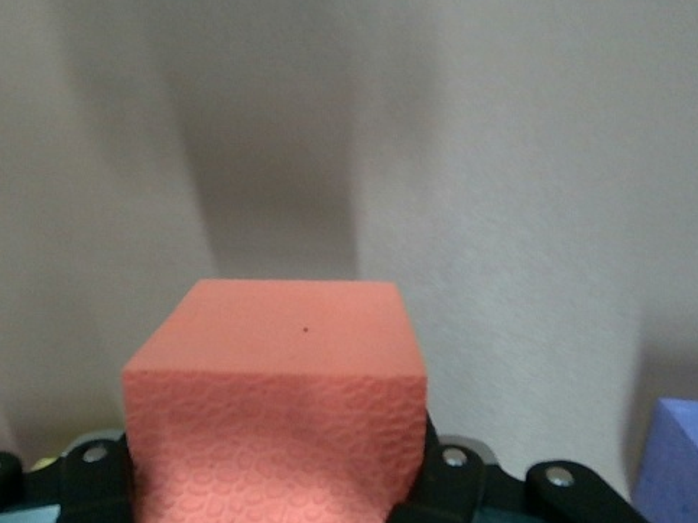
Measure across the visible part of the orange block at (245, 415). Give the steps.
Actual size ~ 6.1 cm
Edges: (126, 415), (425, 415)
Apparent size = 425 - 126 = 299 px
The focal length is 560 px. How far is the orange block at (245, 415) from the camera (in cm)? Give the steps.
Distance = focal length * actual size / apparent size = 560 * 6.1 / 299 = 11.4 cm
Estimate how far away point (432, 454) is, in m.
0.116
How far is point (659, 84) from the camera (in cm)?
20.6
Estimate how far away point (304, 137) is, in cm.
22.5
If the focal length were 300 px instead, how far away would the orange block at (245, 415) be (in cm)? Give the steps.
Distance = focal length * actual size / apparent size = 300 * 6.1 / 299 = 6.1 cm
